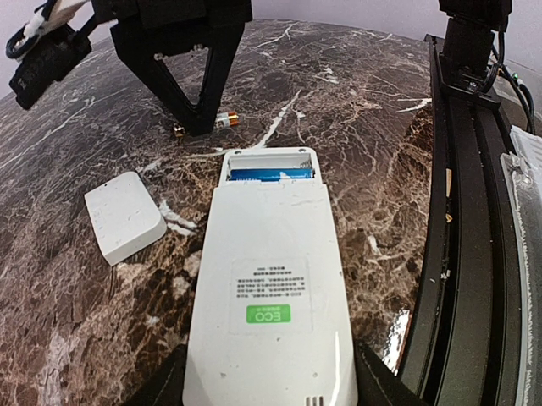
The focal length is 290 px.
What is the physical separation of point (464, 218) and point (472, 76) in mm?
238

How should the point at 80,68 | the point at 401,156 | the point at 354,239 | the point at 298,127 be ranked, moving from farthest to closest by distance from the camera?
the point at 80,68 → the point at 298,127 → the point at 401,156 → the point at 354,239

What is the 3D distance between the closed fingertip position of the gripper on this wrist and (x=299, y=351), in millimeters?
16

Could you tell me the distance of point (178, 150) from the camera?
19.1 centimetres

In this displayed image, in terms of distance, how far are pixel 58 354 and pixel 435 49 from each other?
1.734ft

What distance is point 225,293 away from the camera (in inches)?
3.90

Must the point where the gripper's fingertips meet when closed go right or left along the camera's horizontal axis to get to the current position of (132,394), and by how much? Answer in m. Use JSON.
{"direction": "left", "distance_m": 0.037}

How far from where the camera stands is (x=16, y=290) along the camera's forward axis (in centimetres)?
11.7

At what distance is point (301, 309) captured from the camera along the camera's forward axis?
0.304ft

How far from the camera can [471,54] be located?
0.245 m

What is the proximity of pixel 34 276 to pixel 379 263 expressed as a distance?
182 mm

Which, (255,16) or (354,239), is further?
(255,16)

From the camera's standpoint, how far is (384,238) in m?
0.132

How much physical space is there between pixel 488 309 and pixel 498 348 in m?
0.019

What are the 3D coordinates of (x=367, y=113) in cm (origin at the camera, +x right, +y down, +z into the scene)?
(8.2, -7.2, 21.3)

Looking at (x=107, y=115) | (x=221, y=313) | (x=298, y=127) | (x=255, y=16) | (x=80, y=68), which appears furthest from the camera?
(x=255, y=16)

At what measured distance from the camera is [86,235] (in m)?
0.143

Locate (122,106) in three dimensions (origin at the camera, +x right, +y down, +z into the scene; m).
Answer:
(-0.140, -0.097, 0.254)

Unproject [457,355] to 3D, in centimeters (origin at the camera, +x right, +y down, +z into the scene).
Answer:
(7.8, 6.1, 8.8)

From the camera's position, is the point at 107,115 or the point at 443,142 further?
the point at 107,115

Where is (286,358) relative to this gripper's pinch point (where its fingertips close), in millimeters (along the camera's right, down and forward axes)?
(5, -6, -11)

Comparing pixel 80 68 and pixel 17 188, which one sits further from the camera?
pixel 80 68

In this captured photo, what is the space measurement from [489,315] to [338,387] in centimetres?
8.5

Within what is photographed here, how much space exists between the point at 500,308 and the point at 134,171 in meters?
0.224

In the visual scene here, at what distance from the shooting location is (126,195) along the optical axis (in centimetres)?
14.8

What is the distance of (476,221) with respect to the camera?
0.133 m

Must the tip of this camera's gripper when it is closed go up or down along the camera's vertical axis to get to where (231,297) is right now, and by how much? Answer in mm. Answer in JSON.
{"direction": "up", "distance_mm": 22}
